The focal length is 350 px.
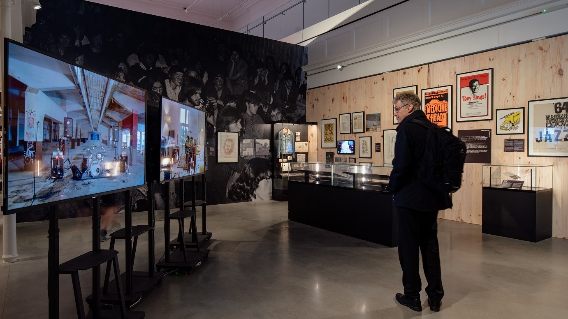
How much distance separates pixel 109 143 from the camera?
2694 millimetres

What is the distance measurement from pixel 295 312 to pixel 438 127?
2058mm

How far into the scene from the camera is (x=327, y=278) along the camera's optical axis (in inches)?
152

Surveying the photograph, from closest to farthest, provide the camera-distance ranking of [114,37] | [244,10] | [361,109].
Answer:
[114,37], [361,109], [244,10]

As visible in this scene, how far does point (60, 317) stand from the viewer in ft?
9.66

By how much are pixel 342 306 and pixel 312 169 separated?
11.9ft

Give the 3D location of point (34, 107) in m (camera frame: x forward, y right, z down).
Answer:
(1.88, -1.35, -0.28)

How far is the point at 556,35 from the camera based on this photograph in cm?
577

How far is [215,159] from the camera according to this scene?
30.0ft

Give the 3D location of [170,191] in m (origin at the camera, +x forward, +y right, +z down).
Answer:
(8.44, -2.77, 0.78)

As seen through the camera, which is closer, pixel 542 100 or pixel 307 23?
pixel 542 100

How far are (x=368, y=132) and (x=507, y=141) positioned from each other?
130 inches

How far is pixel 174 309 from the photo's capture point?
311 centimetres

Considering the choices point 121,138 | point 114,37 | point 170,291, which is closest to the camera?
point 121,138

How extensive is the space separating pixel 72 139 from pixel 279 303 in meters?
2.21

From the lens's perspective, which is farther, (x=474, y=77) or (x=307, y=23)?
(x=307, y=23)

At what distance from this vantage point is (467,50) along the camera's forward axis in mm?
6932

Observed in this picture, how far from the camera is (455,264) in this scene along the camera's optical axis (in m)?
4.37

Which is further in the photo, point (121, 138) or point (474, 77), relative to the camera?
point (474, 77)

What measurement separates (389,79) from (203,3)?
7129 millimetres

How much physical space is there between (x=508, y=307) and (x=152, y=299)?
331 centimetres

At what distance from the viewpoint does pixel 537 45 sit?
5981 mm

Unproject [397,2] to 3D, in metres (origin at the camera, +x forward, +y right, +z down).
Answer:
(8.00, 2.61, -3.59)
